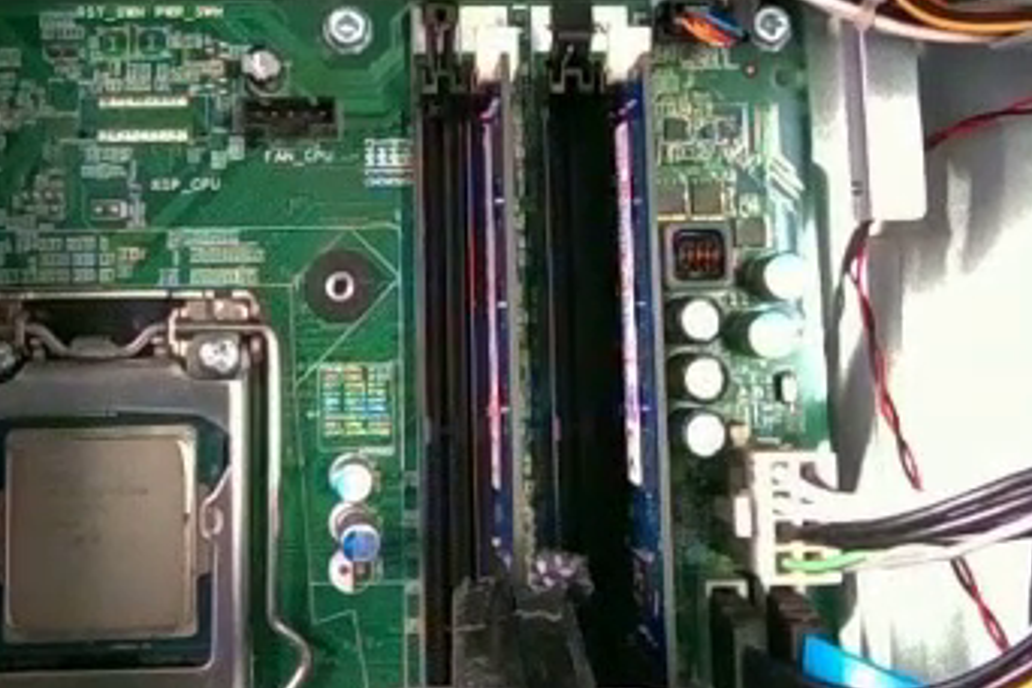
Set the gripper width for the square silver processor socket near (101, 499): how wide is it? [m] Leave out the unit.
0.029
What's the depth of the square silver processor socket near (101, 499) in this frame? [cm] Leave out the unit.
18.7
